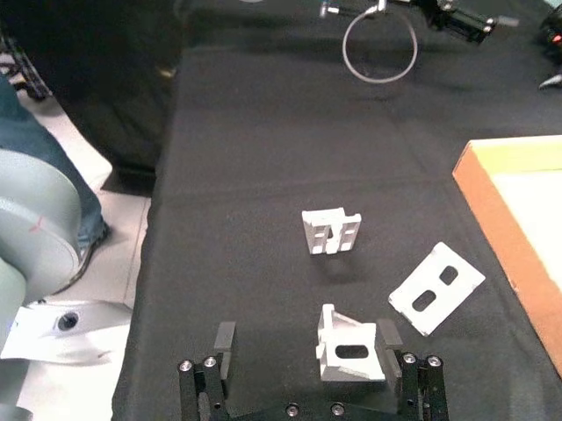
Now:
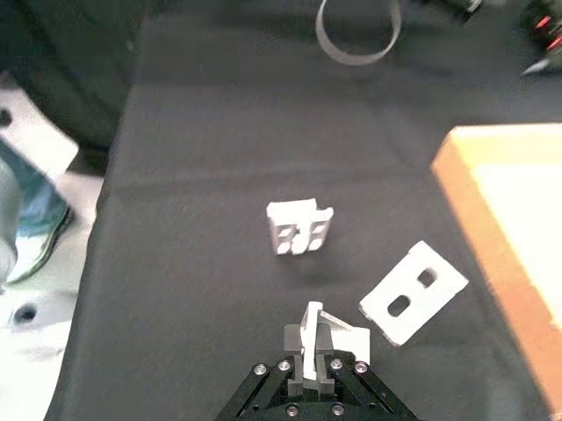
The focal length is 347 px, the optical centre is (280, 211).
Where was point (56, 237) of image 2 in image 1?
[92, 251]
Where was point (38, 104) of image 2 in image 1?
[78, 128]
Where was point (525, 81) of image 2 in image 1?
[543, 93]
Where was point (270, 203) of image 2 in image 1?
[303, 211]
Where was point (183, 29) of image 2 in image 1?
[219, 57]
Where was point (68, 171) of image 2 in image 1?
[102, 190]
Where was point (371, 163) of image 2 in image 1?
[394, 173]
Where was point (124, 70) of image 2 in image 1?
[156, 94]
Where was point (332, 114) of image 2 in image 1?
[357, 130]
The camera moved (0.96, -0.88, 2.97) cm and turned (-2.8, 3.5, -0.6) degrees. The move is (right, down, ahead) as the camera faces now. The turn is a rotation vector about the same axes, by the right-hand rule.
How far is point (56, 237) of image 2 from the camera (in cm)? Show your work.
Same point in image 1: (92, 251)
Lens distortion: small
With the camera's turn undone = (92, 251) rotated by (2.8, -3.5, 0.6) degrees = (64, 233)
Parallax in x = 64 - 56 = 8 px, too small to triangulate
Depth: about 102.4 cm
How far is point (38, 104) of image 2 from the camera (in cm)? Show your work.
Same point in image 1: (78, 128)
Lens distortion: small
With the camera's turn undone = (78, 128) rotated by (2.8, -3.5, 0.6) degrees = (47, 104)
Parallax in x = 47 - 38 = 9 px, too small to triangulate
Depth: about 104.6 cm
